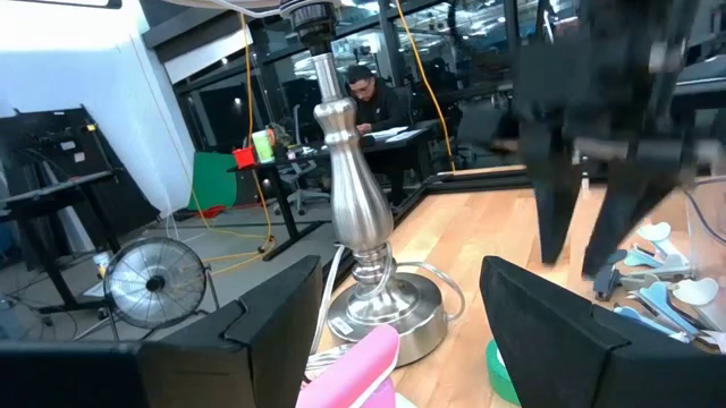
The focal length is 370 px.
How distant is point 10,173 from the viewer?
2.541 meters

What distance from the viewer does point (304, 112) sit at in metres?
3.620

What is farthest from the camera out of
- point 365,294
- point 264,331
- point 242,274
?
point 242,274

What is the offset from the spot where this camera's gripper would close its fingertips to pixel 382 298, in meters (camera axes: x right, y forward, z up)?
(0.007, 0.260, -0.072)

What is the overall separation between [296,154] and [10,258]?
327.4 cm

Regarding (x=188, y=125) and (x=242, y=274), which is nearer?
(x=242, y=274)

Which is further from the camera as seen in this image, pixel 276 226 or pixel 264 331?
pixel 276 226

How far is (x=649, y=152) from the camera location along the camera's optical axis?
19.4cm

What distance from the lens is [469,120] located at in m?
0.284

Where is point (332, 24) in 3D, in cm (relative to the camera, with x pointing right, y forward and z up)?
(-2.8, 30.9, 15.5)

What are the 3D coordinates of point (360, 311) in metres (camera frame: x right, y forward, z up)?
(-0.006, 0.372, -0.105)

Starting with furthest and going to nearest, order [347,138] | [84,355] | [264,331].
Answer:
1. [347,138]
2. [264,331]
3. [84,355]

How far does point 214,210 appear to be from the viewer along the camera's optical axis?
4862 millimetres

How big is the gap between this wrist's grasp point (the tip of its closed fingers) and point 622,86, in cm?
16.1

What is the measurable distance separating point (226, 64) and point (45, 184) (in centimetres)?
245.7

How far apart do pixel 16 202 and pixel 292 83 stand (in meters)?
2.592

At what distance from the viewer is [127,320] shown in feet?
6.974

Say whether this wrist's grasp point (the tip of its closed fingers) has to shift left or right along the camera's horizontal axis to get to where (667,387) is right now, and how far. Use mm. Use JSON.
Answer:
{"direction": "right", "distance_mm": 29}

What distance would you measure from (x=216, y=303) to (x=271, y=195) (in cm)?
111.0

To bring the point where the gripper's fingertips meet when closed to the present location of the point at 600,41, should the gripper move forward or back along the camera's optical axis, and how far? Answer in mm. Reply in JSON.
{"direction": "forward", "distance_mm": 71}

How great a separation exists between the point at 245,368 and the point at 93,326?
3230 mm

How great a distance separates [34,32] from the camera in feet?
11.881

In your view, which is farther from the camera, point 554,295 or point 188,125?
point 188,125

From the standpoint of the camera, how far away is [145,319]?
215.8cm

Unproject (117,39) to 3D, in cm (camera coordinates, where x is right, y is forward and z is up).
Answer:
(-291.0, 424.7, 197.6)

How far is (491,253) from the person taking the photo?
20.17 inches

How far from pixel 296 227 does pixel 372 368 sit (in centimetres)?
334.2
